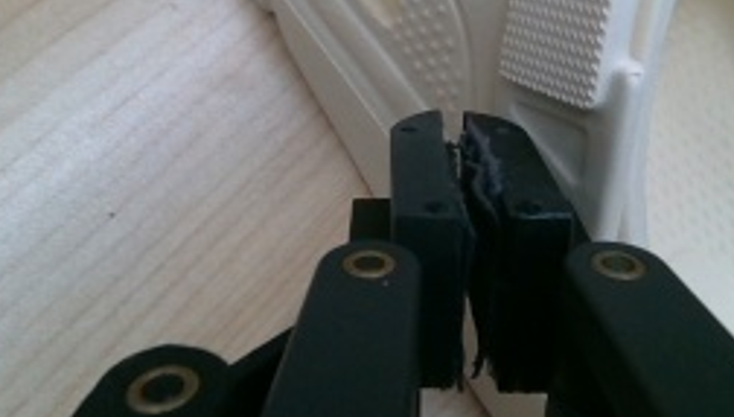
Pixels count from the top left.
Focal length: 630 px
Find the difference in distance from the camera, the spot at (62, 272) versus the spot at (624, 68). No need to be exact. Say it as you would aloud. five centimetres
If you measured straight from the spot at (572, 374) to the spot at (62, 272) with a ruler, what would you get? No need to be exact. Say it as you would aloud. ten centimetres
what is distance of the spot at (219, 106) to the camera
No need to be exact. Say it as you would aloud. fourteen centimetres
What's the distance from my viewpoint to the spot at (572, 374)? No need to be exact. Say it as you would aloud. seven centimetres
